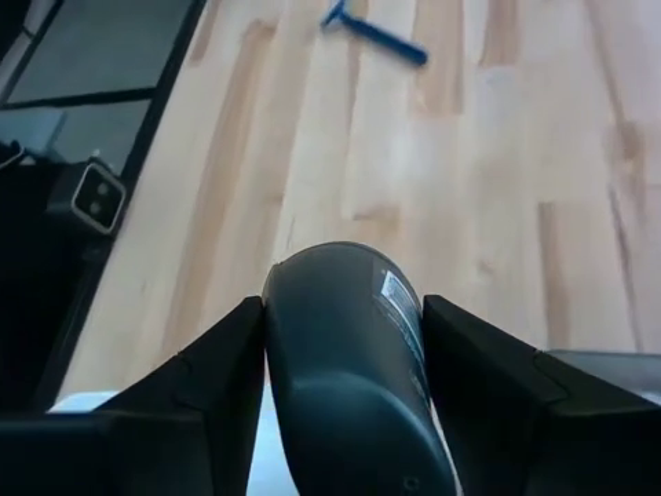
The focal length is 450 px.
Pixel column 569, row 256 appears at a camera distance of 0.278 m.
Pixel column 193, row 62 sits 0.447 m from the camera.
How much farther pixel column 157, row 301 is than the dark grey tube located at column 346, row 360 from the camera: 0.251 m.
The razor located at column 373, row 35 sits 0.400 m from the camera.
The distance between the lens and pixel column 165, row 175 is 0.381 m.
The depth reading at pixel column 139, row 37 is 1.961 m.
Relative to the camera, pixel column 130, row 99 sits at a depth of 1.769 m.
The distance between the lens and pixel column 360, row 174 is 0.339 m.
